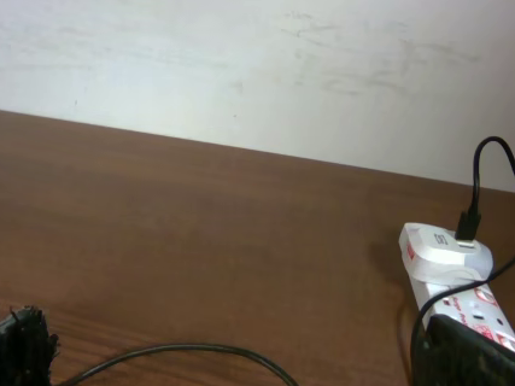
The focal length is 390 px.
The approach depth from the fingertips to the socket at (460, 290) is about 20 cm.
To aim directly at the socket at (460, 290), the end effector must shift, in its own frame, down.
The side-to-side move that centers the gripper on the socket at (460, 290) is 19 cm right.
